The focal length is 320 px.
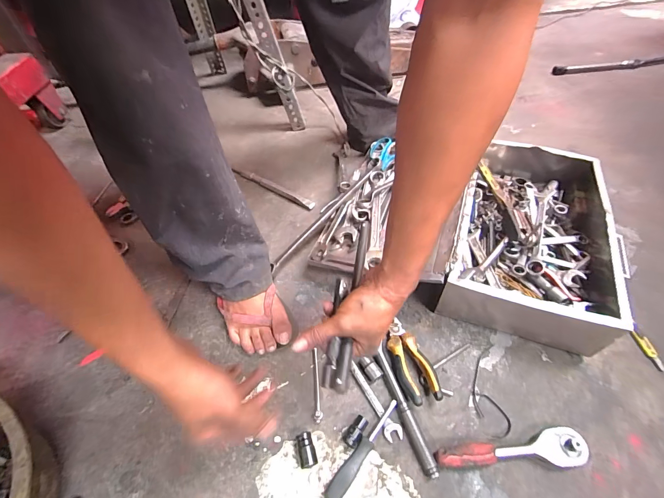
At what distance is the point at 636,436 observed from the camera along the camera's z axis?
0.478 metres

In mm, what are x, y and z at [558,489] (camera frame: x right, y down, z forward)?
(300, 318, 428)

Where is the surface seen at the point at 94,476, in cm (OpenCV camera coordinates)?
(-32.0, 30.6, 43.5)

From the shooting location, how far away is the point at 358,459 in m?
0.429

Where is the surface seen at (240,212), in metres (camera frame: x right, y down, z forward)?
(-0.136, -0.053, 0.479)

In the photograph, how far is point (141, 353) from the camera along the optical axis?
10.75 inches

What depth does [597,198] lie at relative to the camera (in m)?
0.612

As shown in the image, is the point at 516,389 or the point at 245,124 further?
the point at 245,124

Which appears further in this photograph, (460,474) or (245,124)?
(245,124)

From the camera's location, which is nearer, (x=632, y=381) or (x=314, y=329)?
(x=314, y=329)

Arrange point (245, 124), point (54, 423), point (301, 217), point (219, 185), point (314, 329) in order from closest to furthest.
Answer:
point (314, 329) < point (219, 185) < point (54, 423) < point (301, 217) < point (245, 124)

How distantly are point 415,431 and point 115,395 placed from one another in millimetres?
452

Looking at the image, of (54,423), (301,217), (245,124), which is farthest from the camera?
(245,124)

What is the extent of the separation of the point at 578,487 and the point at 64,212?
0.659 m

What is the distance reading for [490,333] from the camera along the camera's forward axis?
54.9 centimetres

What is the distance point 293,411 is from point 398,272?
0.289 metres

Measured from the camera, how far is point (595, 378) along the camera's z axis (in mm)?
515

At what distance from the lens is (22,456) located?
0.339 m

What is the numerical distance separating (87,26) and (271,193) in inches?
20.25

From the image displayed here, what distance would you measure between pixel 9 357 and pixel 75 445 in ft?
0.693

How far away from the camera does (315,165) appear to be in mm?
827

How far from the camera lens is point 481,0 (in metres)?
0.209

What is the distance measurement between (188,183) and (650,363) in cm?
74.9
